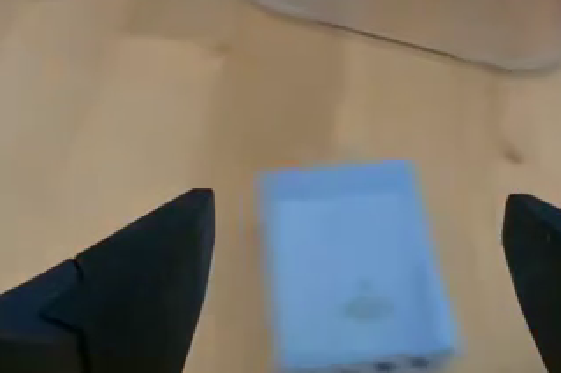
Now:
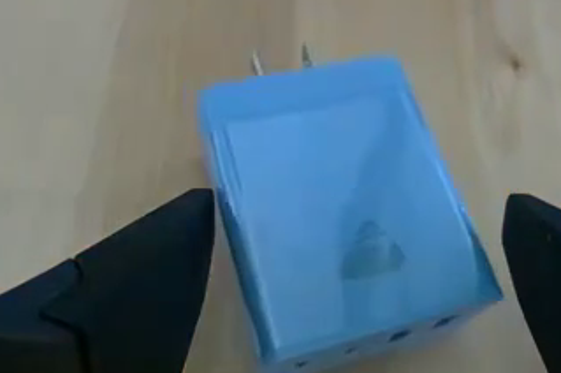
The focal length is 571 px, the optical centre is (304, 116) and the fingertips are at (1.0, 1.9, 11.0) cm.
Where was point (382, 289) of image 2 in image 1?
[373, 330]
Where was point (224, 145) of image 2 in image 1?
[272, 216]
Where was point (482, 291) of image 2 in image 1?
[447, 339]
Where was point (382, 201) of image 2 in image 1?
[381, 267]
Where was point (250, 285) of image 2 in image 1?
[277, 319]
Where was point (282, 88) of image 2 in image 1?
[321, 178]
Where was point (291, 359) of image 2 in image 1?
[297, 371]
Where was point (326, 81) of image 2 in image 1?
[355, 173]
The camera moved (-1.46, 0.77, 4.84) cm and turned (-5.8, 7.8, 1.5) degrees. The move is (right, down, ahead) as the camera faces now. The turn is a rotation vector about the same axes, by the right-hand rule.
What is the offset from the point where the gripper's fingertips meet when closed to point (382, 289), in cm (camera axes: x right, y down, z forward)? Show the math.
Same point in image 1: (373, 330)
Lens distortion: small
With the camera's turn undone = (373, 330) rotated by (5.8, -7.8, -1.5) degrees = (299, 264)
Parallax in x = 299 − 382 = -83 px
Pixels from centre = 299 − 304 = -5 px
Depth = (focal length × move right − pixels from centre × move ahead) ÷ parallax = (571 × (-1.46) − (-5) × 4.84) ÷ (-83) = (-833.66 − (-24.2)) ÷ (-83) = -809.46 ÷ (-83) = 9.8 cm
Right of the camera = (x − centre x) × depth ÷ focal length = (382 − 304) × 9.8 ÷ 571 = 1.3 cm
Down from the camera = (y − centre y) × depth ÷ focal length = (289 − 116) × 9.8 ÷ 571 = 3.0 cm
Offset = (right, down, depth) − fingertips = (1.3, 3.0, 9.8) − (1.0, 1.9, 11.0) = (0.3, 1.1, -1.2) cm
Would closing now pinch that exact spot? yes
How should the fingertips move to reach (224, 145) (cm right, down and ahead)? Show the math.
Same point in image 1: (272, 216)
Lens distortion: small
With the camera's turn undone = (272, 216) rotated by (5.8, -7.8, -1.5) degrees = (196, 160)
Parallax in x = 196 − 224 = -28 px
Pixels from centre = 196 − 304 = -108 px
Depth = (focal length × move right − pixels from centre × move ahead) ÷ parallax = (571 × (-1.46) − (-108) × 4.84) ÷ (-28) = (-833.66 − (-522.72)) ÷ (-28) = -310.94 ÷ (-28) = 11.1 cm
Right of the camera = (x − centre x) × depth ÷ focal length = (224 − 304) × 11.1 ÷ 571 = -1.6 cm
Down from the camera = (y − centre y) × depth ÷ focal length = (145 − 116) × 11.1 ÷ 571 = 0.6 cm
Offset = (right, down, depth) − fingertips = (-1.6, 0.6, 11.1) − (1.0, 1.9, 11.0) = (-2.6, -1.3, 0.1) cm
Would closing now pinch that exact spot? maybe
